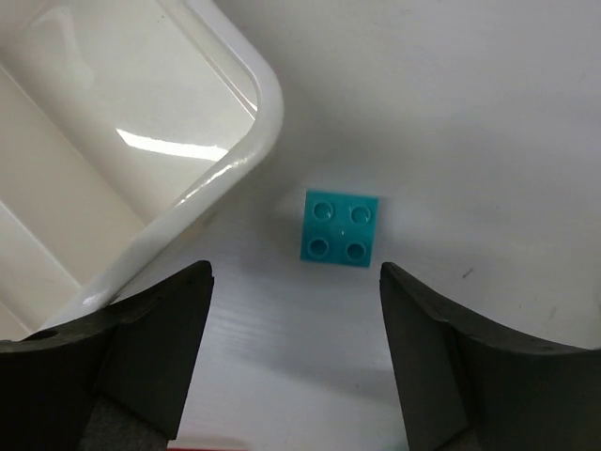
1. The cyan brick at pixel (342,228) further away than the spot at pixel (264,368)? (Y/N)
N
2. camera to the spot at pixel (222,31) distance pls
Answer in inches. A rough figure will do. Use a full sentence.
The distance from the camera to the spot at pixel (222,31) is 6 inches.
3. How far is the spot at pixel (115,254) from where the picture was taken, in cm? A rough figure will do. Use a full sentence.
The spot at pixel (115,254) is at a depth of 18 centimetres.
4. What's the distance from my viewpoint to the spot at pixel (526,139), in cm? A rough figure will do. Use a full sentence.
In this image, the depth of the spot at pixel (526,139) is roughly 17 centimetres.
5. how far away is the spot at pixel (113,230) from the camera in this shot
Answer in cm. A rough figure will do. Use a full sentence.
Seen from the camera, the spot at pixel (113,230) lies at a depth of 18 centimetres.
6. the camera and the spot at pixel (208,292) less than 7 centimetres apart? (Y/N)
N
